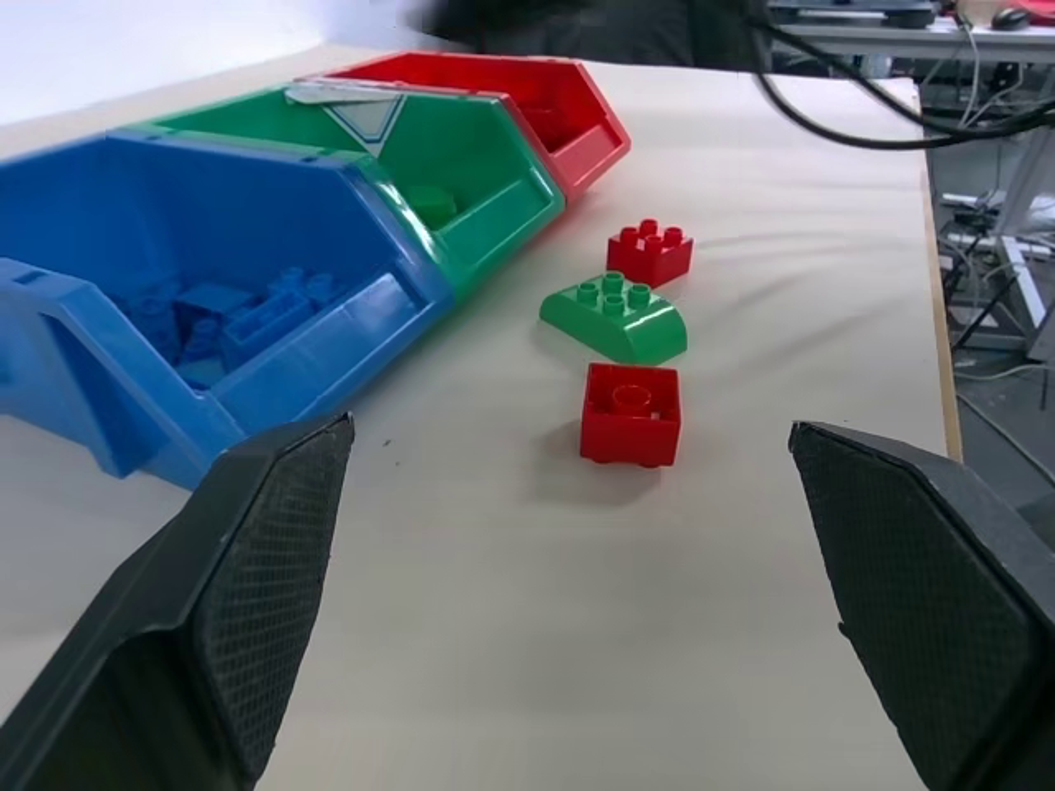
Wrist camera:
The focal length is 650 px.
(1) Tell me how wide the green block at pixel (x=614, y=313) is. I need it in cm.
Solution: About 3.5 cm.
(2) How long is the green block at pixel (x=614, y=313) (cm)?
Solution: Looks like 5.7 cm.
